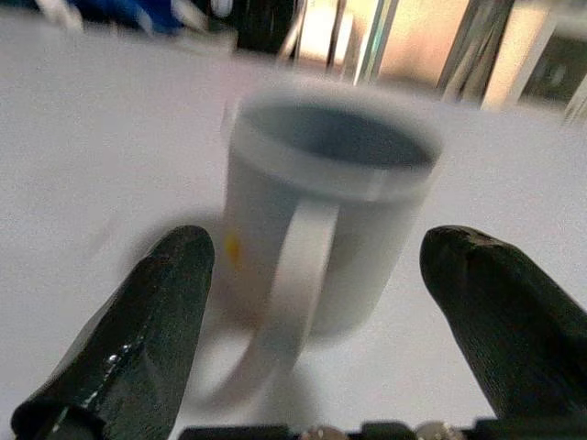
> Could you figure out which of pixel (83,266) and pixel (518,352) is farther away?
Pixel (83,266).
> Give me the depth of pixel (550,381).
6.3 centimeters.
> how far between pixel (550,381) and pixel (518,352)
0.7 centimeters.
> what depth is pixel (214,344) at
14.0 centimeters.
> In this picture, how far from the camera is pixel (237,238)?
14.1 centimeters.
